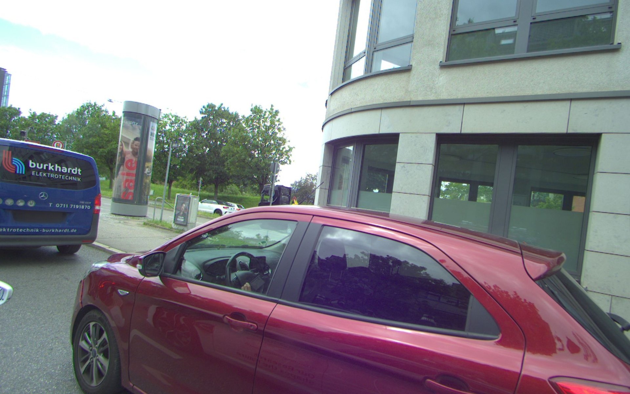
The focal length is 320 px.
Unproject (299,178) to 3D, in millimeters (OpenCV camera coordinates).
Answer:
(-2081, -3332, 40716)

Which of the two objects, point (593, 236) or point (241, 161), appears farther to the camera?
point (241, 161)

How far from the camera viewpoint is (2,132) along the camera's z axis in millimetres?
47537

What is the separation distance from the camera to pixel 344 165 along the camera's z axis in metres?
7.08

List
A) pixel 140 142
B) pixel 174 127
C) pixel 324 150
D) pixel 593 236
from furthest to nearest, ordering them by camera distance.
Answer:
pixel 174 127, pixel 140 142, pixel 324 150, pixel 593 236

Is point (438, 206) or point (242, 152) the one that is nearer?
point (438, 206)

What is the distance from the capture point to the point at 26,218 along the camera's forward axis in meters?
4.96

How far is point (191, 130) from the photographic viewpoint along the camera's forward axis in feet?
131

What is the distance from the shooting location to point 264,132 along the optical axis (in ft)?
105

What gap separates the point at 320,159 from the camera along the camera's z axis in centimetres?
782

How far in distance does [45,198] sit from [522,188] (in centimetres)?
739

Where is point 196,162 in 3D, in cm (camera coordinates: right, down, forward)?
(-1439, -497, 3875)

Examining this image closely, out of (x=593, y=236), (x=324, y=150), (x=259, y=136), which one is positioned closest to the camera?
(x=593, y=236)

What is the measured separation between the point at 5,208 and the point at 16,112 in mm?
62450

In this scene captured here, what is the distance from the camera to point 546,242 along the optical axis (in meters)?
4.72

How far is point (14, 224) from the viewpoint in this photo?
483 cm

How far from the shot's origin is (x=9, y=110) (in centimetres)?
4890

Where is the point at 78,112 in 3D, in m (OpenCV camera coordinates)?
(-39.29, -14.90, 53.51)

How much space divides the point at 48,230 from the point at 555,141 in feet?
25.7

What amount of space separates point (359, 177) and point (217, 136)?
36.3 metres

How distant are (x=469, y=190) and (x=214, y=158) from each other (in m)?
38.4

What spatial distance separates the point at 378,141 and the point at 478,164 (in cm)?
378

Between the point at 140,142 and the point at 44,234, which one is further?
the point at 140,142
